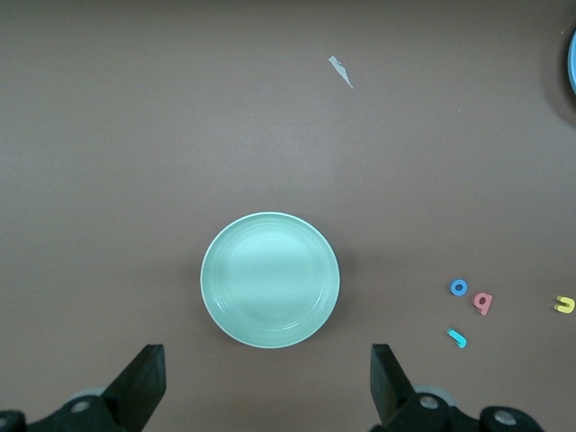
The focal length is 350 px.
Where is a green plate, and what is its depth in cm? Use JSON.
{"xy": [271, 274], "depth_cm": 51.6}
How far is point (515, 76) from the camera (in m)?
0.502
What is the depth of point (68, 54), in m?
0.490
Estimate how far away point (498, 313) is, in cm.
53.0
